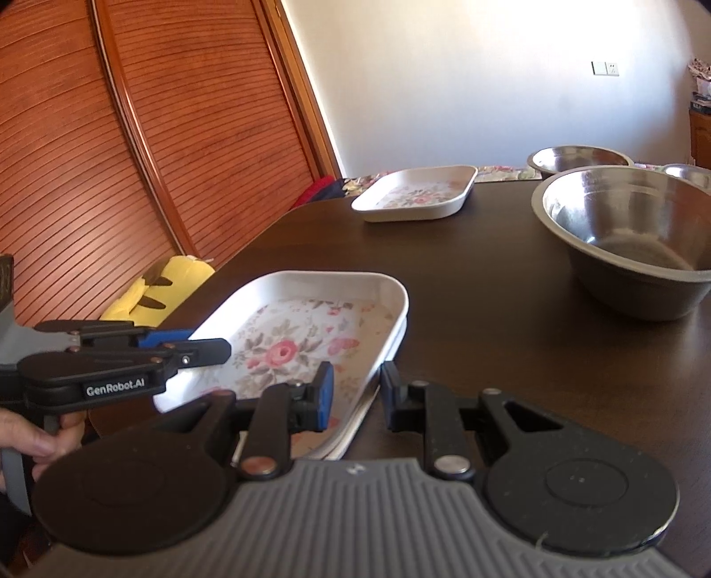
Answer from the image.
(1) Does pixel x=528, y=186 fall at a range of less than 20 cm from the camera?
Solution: no
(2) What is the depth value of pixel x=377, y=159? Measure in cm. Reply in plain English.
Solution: I'd estimate 217.8 cm.
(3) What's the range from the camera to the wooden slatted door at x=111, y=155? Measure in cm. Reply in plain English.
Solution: I'd say 63.2 cm.
